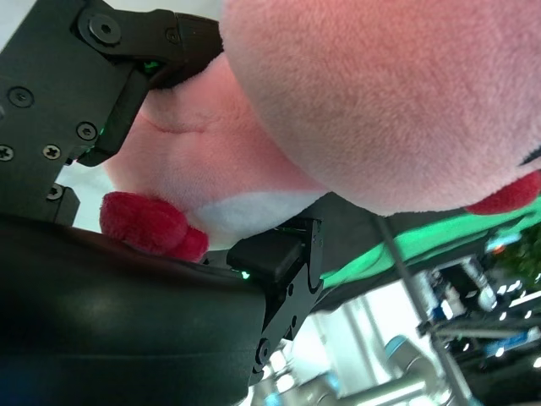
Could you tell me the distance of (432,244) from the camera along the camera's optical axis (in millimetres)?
784

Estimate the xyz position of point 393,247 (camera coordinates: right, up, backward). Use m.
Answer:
(0.243, -0.085, -0.671)

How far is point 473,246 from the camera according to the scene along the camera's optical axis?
1.09 metres

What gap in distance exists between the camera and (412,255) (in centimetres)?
80.6

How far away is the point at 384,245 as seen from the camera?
688mm

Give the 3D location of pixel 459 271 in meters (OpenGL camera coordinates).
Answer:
(1.550, -0.546, -2.748)

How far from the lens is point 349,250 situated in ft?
2.33

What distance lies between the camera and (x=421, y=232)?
2.254 ft

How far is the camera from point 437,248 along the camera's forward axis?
0.86 m

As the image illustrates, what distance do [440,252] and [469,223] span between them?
29.6 centimetres

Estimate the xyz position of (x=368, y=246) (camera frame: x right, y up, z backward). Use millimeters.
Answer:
(200, -86, -694)

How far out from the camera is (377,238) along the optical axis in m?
0.69

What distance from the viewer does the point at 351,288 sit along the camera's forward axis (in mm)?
987
